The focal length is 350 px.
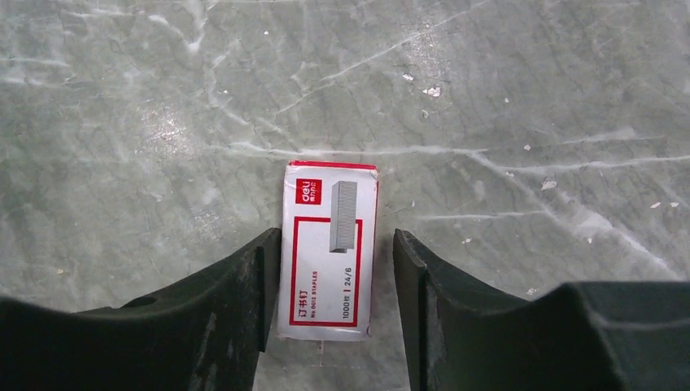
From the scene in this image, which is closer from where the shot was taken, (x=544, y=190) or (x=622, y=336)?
(x=622, y=336)

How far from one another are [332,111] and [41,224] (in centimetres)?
13.4

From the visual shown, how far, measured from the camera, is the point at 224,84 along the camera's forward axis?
15.1 cm

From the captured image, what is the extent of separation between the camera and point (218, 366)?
82 mm

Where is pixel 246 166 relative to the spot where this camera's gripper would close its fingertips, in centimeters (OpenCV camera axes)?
(-4.0, -3.0, 0.3)

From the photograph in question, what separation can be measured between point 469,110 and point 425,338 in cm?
10.4

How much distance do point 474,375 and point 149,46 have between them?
168 mm

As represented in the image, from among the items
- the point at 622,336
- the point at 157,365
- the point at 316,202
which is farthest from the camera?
the point at 316,202

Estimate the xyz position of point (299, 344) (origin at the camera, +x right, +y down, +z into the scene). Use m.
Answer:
(-0.023, 0.067, 0.155)

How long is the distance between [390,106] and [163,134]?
0.099m

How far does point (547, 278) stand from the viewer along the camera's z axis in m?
0.160

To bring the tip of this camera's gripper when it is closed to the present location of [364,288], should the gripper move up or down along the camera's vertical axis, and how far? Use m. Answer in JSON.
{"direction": "down", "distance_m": 0.020}

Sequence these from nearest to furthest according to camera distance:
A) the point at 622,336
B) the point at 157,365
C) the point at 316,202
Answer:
the point at 622,336 → the point at 157,365 → the point at 316,202

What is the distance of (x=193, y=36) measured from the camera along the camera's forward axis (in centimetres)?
15.0

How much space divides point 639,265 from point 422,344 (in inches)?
5.23

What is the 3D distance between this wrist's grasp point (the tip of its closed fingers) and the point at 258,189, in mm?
40

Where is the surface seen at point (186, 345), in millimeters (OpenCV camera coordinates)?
(-31, 29, 66)

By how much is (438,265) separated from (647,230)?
130 mm

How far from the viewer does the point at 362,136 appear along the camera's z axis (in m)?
0.155

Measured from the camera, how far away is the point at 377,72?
0.154m

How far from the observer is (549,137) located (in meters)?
0.159

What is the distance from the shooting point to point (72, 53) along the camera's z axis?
0.148 metres

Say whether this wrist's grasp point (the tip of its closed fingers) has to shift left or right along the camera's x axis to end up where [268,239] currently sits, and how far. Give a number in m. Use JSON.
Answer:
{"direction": "left", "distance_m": 0.025}

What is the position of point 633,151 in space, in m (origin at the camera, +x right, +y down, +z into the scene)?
(0.130, -0.020, 0.161)

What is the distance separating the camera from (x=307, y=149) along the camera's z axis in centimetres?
15.4

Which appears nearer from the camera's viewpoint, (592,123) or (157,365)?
(157,365)

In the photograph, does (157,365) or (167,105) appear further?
(167,105)
